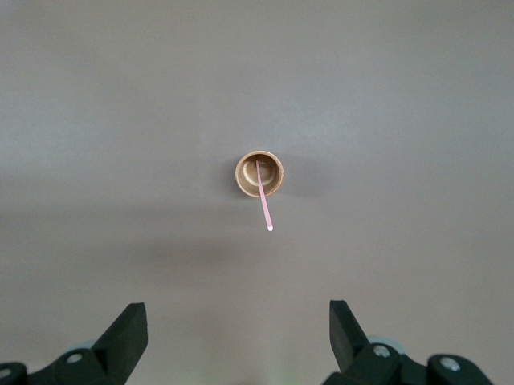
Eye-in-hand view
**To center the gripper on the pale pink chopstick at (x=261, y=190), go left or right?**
right

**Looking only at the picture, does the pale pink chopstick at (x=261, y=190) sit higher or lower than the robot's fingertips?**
higher

